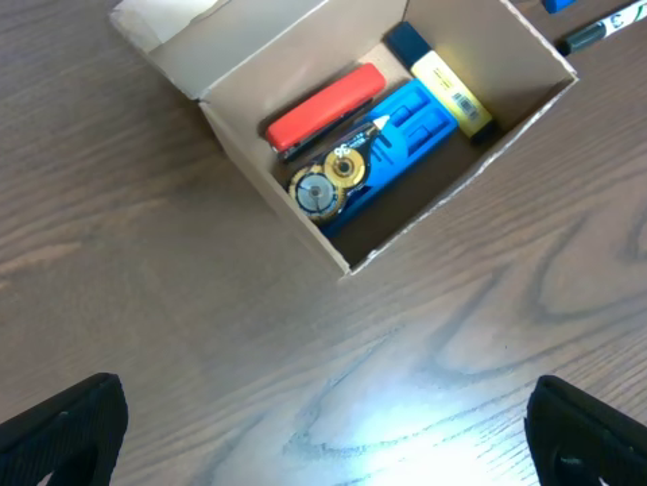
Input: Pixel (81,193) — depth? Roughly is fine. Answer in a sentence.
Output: I'd say 35 cm.
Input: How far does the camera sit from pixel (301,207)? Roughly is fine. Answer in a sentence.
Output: That's 31 cm.
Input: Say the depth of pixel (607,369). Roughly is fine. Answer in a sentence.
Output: That's 34 cm.
